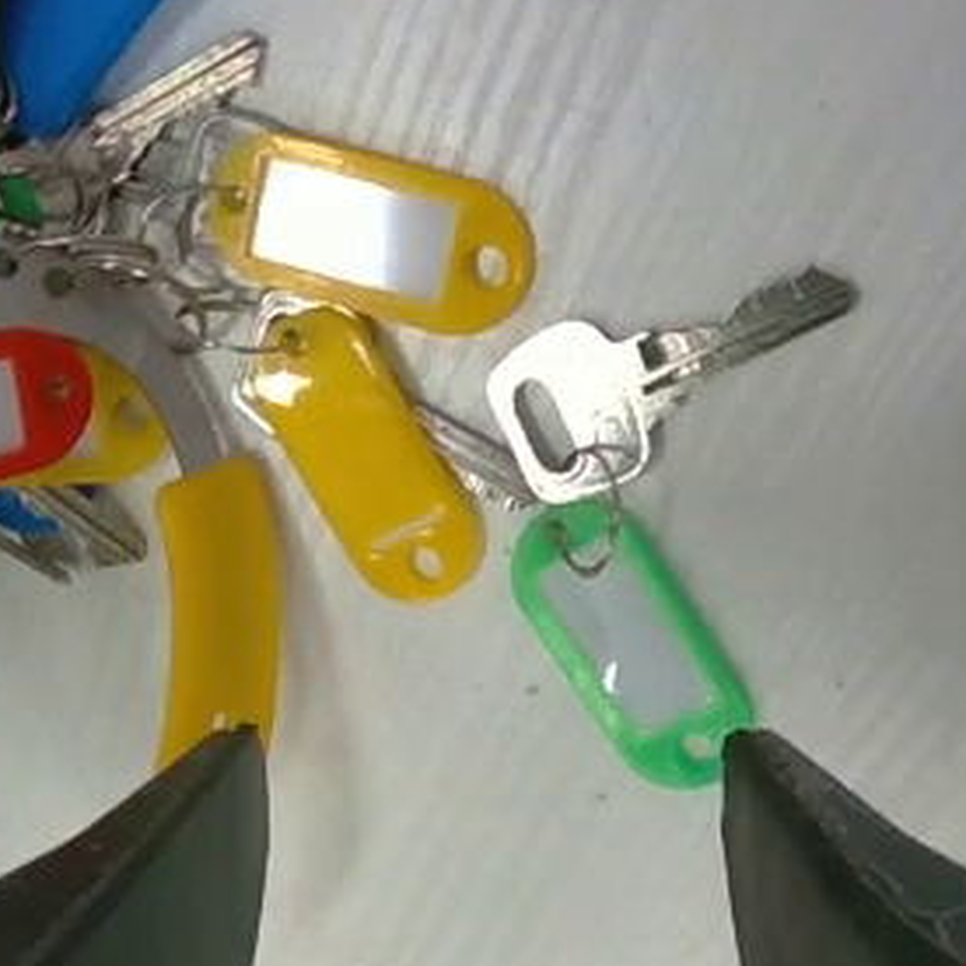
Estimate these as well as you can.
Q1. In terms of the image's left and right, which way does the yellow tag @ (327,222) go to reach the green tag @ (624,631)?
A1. right

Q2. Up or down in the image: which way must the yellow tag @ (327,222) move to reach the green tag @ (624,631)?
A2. down

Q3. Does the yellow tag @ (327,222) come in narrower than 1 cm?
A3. nope

